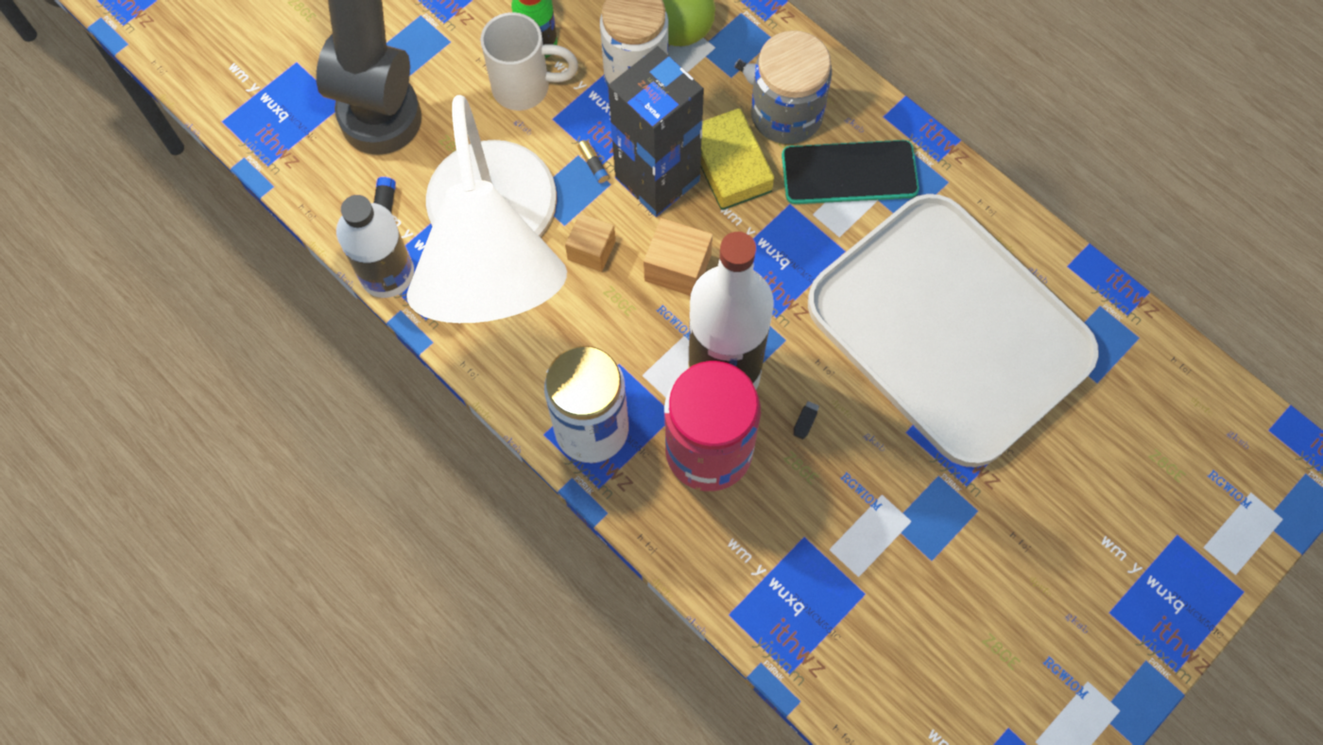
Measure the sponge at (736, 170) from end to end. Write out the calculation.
Actual span: about 10.1 cm
Opposite edges: (712, 119), (750, 200)
Apparent span = sqrt((750 - 712)^2 + (200 - 119)^2) = 89 px
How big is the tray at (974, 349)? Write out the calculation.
Actual span: about 26.7 cm
Opposite edges: (864, 237), (1041, 417)
Apparent span = sqrt((1041 - 864)^2 + (417 - 237)^2) = 252 px
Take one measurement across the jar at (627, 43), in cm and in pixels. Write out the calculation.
Actual span: about 6.9 cm
Opposite edges: (602, 43), (667, 43)
Apparent span = 667 - 602 = 65 px
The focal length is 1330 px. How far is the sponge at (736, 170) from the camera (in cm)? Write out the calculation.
Depth = focal length * actual span / apparent span = 1330 * 10.1 / 89 = 150.9 cm
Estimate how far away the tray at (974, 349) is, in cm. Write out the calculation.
Depth = focal length * actual span / apparent span = 1330 * 26.7 / 252 = 140.9 cm
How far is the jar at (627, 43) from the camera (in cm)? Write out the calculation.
Depth = focal length * actual span / apparent span = 1330 * 6.9 / 65 = 141.2 cm
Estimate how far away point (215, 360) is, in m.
2.212
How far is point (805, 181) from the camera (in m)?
1.464
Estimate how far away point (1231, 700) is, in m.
2.013
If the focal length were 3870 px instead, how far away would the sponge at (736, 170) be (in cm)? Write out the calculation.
Depth = focal length * actual span / apparent span = 3870 * 10.1 / 89 = 439.2 cm
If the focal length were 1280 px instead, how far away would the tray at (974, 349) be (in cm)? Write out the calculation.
Depth = focal length * actual span / apparent span = 1280 * 26.7 / 252 = 135.6 cm
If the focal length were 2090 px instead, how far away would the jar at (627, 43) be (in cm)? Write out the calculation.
Depth = focal length * actual span / apparent span = 2090 * 6.9 / 65 = 221.9 cm
